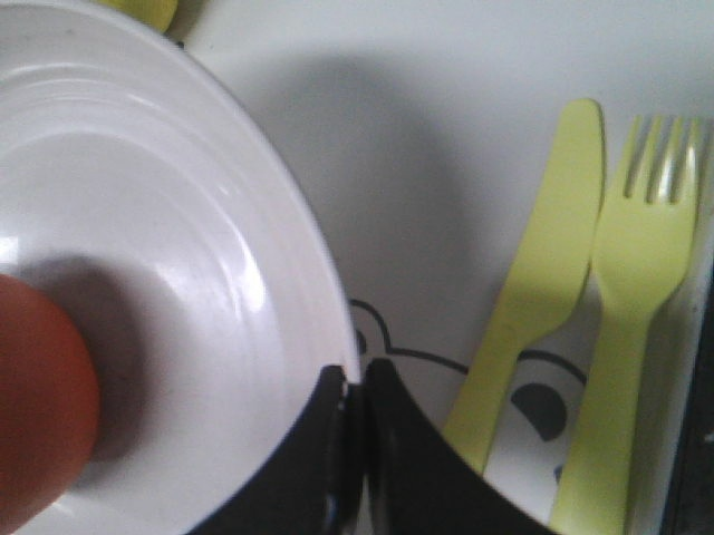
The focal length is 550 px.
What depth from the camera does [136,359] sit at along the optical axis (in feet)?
0.50

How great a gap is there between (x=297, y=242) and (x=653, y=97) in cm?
12.8

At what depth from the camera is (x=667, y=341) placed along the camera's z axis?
0.513ft

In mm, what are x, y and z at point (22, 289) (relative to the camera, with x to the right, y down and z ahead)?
(-88, 9, 148)

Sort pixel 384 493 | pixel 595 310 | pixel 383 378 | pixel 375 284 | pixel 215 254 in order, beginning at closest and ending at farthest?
pixel 384 493 < pixel 383 378 < pixel 215 254 < pixel 595 310 < pixel 375 284

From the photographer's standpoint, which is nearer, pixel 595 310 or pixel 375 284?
pixel 595 310

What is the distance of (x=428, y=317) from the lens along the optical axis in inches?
7.64

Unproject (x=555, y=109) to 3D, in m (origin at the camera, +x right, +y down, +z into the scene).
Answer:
(0.069, -0.050, 0.189)

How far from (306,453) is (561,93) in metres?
0.16

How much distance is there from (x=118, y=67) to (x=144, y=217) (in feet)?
0.12

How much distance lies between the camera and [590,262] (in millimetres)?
171

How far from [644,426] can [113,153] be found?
0.16 m

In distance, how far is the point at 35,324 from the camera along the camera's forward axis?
0.14m

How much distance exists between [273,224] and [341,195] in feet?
0.32

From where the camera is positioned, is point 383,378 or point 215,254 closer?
point 383,378

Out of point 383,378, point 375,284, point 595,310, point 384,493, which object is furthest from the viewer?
point 375,284

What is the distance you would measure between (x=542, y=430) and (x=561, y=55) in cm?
12.6

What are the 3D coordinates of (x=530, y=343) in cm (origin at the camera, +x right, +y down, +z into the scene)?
(5.7, 2.9, 17.6)

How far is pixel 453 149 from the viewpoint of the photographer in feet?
0.67

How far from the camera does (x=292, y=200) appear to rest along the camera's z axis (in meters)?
0.12

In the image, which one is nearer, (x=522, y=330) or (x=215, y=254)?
(x=215, y=254)

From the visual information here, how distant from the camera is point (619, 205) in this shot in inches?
6.67

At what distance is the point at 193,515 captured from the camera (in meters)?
0.14
